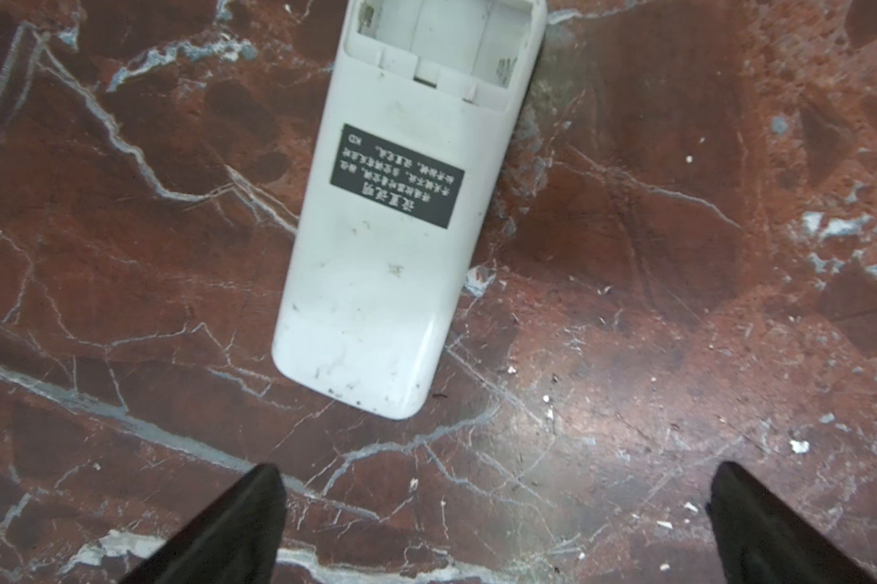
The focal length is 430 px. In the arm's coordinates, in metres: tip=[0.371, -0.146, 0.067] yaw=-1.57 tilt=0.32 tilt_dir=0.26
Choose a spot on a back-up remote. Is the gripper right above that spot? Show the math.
Back-up remote: pixel (403, 180)
Spot straight below the gripper: (507, 370)
Error right in the image ≈ -0.029 m
Error up in the image ≈ 0.063 m
Image right, in the arm's axes = (cos(yaw), sin(yaw)) = (cos(-1.57), sin(-1.57)) = (0.001, -1.000)
Image up, in the arm's axes = (-sin(yaw), cos(yaw)) = (1.000, 0.001)
Move = error right * image right + error up * image up = -0.029 * (0.001, -1.000) + 0.063 * (1.000, 0.001) = (0.063, 0.029) m
Goal = tip + move = (0.371, -0.146) + (0.063, 0.029) = (0.434, -0.117) m
Length of the move = sqrt(0.063^2 + 0.029^2) = 0.069 m
Lined up (within 0.02 m)? 0.069 >= 0.02, so no
